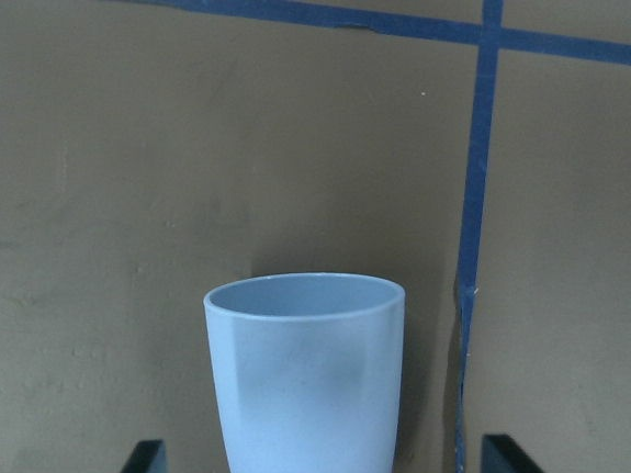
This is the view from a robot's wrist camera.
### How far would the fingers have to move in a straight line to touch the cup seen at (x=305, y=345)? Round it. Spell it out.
three centimetres

